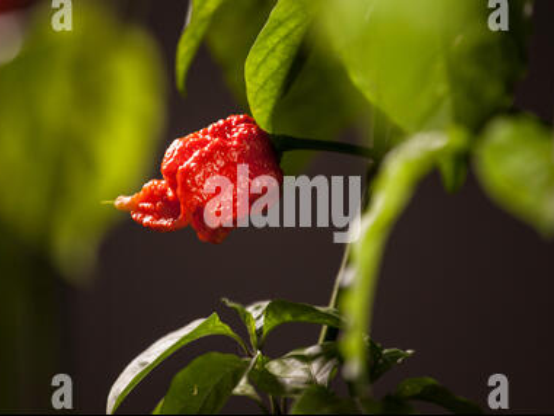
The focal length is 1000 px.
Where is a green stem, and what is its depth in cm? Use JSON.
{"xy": [371, 170], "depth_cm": 32.3}
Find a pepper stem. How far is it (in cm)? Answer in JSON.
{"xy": [319, 146], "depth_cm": 31.2}
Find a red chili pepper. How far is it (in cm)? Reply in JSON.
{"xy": [198, 170], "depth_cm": 30.8}
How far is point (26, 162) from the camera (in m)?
0.242
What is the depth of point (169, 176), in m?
0.314
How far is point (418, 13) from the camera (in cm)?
22.5
